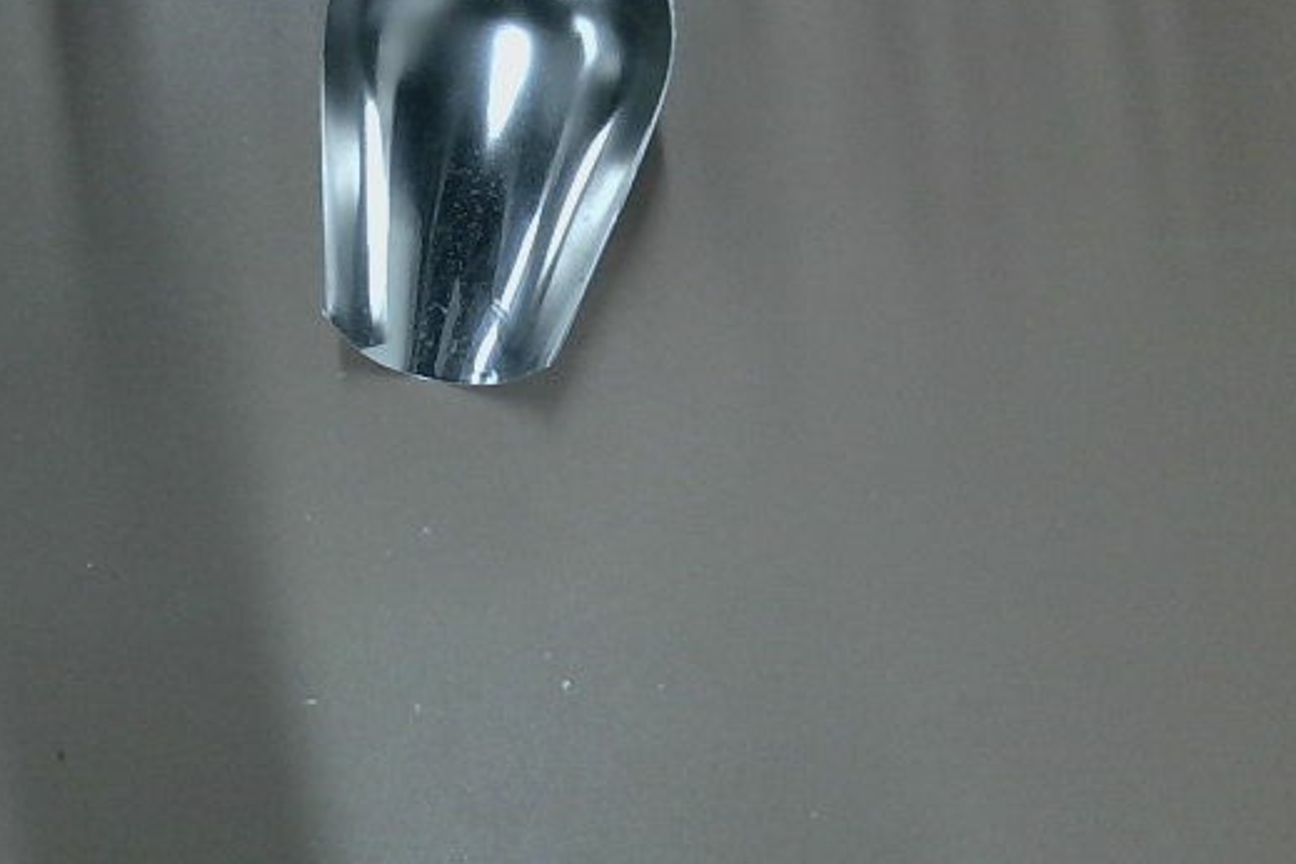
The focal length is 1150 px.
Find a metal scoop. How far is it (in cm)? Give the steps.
Pixel: (498, 38)
Edge pixels: (326, 66), (666, 81)
Size in the image = √((666 − 326)² + (81 − 66)²) = 340 px
Actual size ≈ 9.6 cm
Distance from the camera = focal length × actual size / size in the image = 1150 × 9.6 / 340 = 32.5 cm
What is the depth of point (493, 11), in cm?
33.2
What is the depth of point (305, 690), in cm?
35.5
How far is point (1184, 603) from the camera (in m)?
0.374
